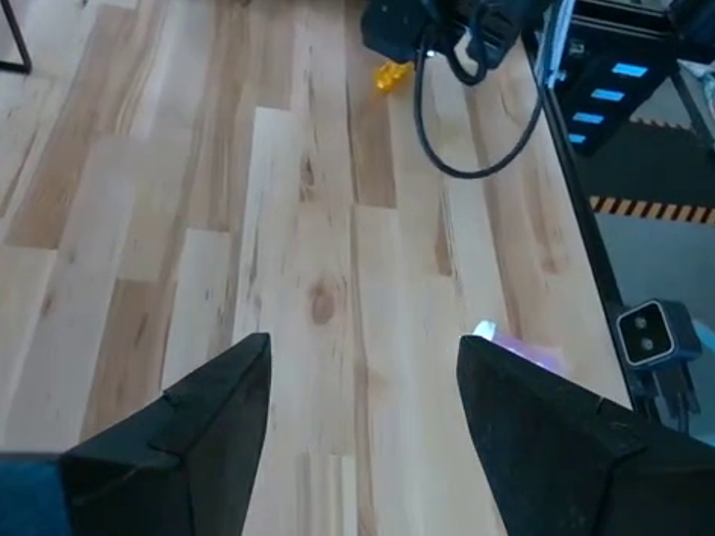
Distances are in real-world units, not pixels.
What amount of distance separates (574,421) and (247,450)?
0.05 m

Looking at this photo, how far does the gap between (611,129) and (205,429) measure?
0.84 meters

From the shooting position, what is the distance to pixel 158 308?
1.123ft

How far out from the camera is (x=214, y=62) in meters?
0.47

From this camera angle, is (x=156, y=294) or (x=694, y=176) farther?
(x=694, y=176)

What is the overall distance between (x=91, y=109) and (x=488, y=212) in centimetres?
36.6

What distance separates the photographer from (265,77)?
482mm

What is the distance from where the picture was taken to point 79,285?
0.34 meters

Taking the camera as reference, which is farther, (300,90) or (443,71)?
(443,71)

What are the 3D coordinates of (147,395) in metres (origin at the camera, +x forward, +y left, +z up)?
(0.312, 0.138, -0.084)

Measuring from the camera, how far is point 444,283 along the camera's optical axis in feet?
1.35

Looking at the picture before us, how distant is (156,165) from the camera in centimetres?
40.1

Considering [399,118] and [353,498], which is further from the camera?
[399,118]

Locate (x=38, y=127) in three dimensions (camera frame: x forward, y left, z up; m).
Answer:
(0.391, 0.265, 0.117)

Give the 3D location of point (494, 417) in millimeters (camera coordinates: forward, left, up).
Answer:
(91, -25, -27)

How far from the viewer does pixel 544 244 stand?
1.506 feet

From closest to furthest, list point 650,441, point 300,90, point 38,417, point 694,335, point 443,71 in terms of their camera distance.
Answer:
point 650,441
point 38,417
point 694,335
point 300,90
point 443,71

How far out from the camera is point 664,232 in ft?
5.74

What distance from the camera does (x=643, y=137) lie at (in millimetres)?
1968

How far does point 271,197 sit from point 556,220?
10.63 inches

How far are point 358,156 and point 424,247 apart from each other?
0.11 m

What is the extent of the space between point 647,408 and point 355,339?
0.793 feet

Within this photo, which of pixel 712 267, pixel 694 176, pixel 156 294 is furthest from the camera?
pixel 694 176
